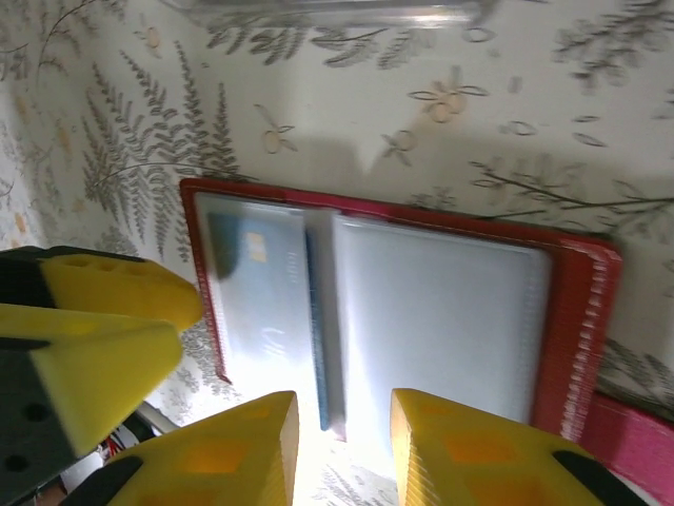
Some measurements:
Compute the depth of pixel (x=111, y=352) in camera coordinates. A rough figure will do. Say it as you would aloud. Twelve centimetres.
If I'm looking through this camera, how far away is pixel (x=350, y=320)? A rough figure will do. Say it as you would aloud. Fourteen centimetres.
Guess how far pixel (x=444, y=195) is from the lens. A rough figure will do. Say it as you would aloud. Eleven centimetres.
Which one is closer to the lens, pixel (x=504, y=117) or pixel (x=250, y=213), in this image? Pixel (x=504, y=117).
Along the viewing direction, how far away is pixel (x=455, y=284)? A rough figure will do. Say it as you would aloud. Eleven centimetres.
Where along the depth axis is pixel (x=162, y=284), counting from the camera? A rough figure will do. Say it as you would aloud. Seventeen centimetres.
Next, the distance between pixel (x=444, y=195) and pixel (x=111, y=352). A rough figure will do. Say it as you would aloud. Eleven centimetres.
Measure how far pixel (x=162, y=284) and pixel (x=350, y=320) are from each other. A rough figure will do. Say it as you would aloud. Eight centimetres.
